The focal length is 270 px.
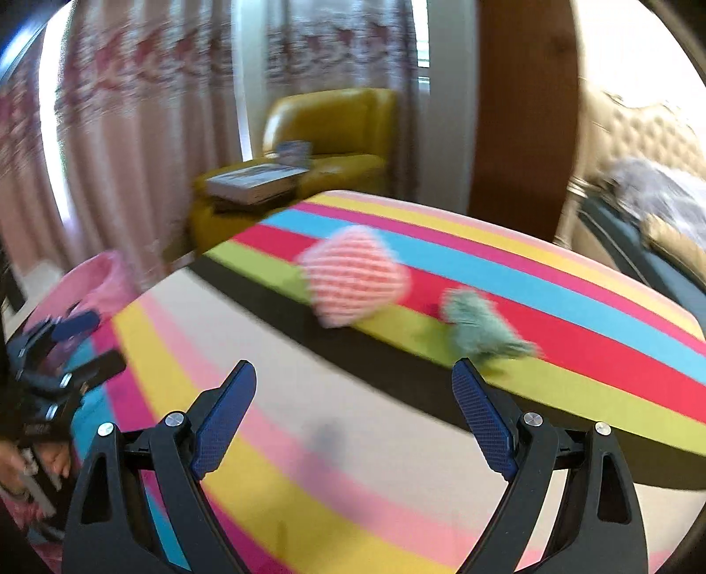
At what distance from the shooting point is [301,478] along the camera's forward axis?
0.132m

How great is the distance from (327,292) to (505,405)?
0.489 ft

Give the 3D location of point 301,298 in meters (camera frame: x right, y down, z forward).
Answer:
(-0.054, 0.007, 0.268)

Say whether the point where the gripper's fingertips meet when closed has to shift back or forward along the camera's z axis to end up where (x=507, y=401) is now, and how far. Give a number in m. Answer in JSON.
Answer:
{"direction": "back", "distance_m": 0.051}

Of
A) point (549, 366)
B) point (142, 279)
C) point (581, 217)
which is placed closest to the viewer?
point (549, 366)

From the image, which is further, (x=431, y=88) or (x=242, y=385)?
(x=431, y=88)

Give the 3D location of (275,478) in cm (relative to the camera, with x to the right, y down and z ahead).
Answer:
(-4.9, 11.3, 13.1)

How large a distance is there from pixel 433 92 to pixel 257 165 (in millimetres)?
1004

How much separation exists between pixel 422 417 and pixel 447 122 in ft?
4.791

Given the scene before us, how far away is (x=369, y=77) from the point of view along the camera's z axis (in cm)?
131.5

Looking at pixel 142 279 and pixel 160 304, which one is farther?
pixel 142 279

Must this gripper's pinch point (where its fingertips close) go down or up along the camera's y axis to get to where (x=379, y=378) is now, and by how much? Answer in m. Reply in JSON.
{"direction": "down", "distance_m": 0.026}

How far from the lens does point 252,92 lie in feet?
4.402

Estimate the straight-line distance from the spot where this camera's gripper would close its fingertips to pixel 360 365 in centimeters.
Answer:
7.4

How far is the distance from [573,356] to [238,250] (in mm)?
422

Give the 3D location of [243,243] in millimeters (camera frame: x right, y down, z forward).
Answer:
(-167, -72, 376)

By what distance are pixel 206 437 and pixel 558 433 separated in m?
0.112

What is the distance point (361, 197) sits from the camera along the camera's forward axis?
1.621 feet

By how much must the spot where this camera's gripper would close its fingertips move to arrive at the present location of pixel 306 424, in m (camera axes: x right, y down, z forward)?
(-0.033, 0.051, 0.033)

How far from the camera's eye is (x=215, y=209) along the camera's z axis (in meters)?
1.080

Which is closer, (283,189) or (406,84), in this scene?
(283,189)

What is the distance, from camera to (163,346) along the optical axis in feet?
0.713

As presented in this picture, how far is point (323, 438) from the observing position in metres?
0.155

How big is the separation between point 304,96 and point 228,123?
49.5 cm

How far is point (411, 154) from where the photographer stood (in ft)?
4.916

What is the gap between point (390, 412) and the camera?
0.550 feet

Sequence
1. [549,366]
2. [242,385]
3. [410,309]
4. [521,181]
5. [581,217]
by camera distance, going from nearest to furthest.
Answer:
[242,385]
[549,366]
[410,309]
[521,181]
[581,217]
